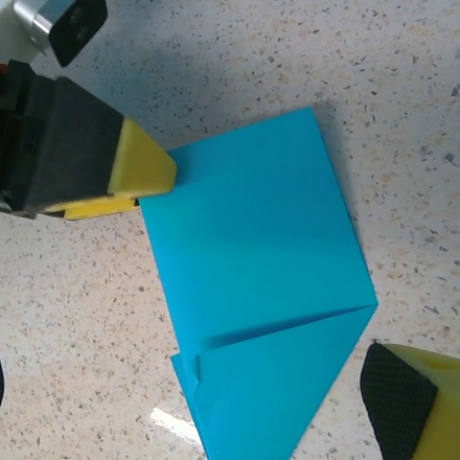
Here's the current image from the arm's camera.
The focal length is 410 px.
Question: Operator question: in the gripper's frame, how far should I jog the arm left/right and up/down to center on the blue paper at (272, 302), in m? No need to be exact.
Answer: Right 0.05 metres, then down 0.06 metres

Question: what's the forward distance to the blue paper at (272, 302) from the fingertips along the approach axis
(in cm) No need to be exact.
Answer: 10 centimetres

